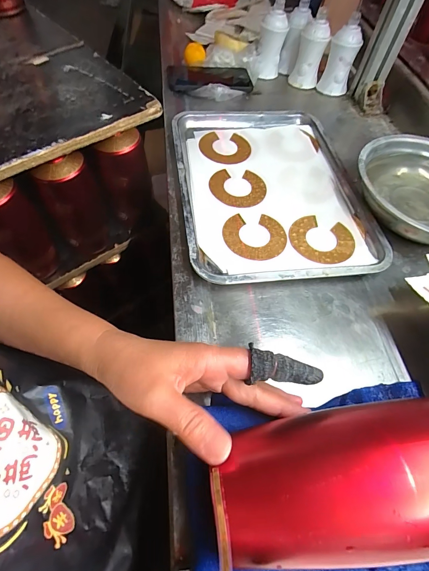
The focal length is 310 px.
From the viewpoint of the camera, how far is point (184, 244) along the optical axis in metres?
0.385

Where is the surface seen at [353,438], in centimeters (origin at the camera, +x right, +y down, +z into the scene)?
(8.6, 9.6, 19.4)

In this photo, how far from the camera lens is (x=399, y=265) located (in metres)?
0.412

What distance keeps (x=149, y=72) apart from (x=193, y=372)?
1.148 meters

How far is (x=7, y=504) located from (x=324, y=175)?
52.3 cm

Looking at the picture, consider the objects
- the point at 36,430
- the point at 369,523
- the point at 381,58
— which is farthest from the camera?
the point at 381,58

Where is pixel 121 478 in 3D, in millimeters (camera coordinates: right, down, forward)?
(-82, 169, 260)

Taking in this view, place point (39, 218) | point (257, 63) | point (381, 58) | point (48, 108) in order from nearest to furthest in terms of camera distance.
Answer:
point (48, 108), point (39, 218), point (381, 58), point (257, 63)

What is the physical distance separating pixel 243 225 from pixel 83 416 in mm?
296

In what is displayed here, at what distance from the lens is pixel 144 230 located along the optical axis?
0.583 meters

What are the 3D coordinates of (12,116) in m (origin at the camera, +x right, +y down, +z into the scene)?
(-0.263, -0.219, 0.388)

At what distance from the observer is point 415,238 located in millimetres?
416

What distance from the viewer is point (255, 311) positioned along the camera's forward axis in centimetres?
35.6

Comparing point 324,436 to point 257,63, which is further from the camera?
point 257,63

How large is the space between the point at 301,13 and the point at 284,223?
49.2 centimetres

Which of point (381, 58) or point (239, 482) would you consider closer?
point (239, 482)

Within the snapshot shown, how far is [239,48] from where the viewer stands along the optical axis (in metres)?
0.651

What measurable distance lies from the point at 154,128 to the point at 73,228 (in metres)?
0.936

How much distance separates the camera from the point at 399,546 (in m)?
0.171

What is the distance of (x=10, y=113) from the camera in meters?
0.391

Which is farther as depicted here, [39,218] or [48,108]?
[39,218]

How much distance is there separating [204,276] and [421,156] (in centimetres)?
39.4

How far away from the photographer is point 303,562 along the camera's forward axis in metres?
0.173
